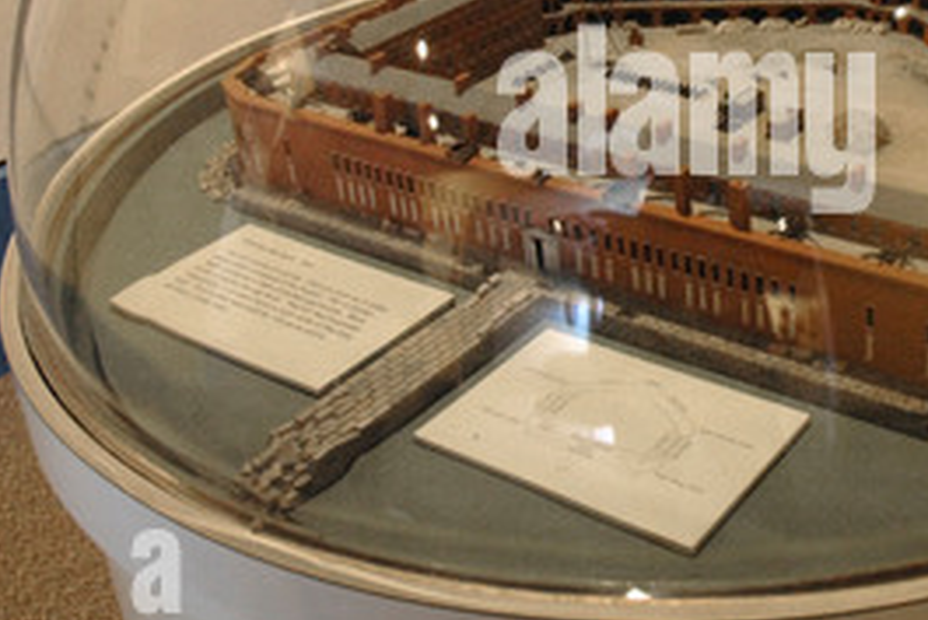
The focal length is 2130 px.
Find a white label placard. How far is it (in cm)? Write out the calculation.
Pixel: (618, 436)
Endpoints: (435, 415), (772, 464)
Span in the image = sqrt((772 - 435)^2 + (464 - 415)^2) = 341 px
Real span: about 26.1 cm
Distance = focal length * real span / span in the image = 2130 * 26.1 / 341 = 163.0 cm
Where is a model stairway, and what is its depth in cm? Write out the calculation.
Pixel: (390, 394)
Endpoints: (246, 495), (537, 285)
Span in the image = sqrt((537 - 246)^2 + (495 - 285)^2) = 359 px
Real span: about 28.5 cm
Distance = focal length * real span / span in the image = 2130 * 28.5 / 359 = 169.1 cm
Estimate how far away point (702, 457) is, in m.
1.619
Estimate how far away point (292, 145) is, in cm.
191.4
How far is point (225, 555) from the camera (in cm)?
157.9
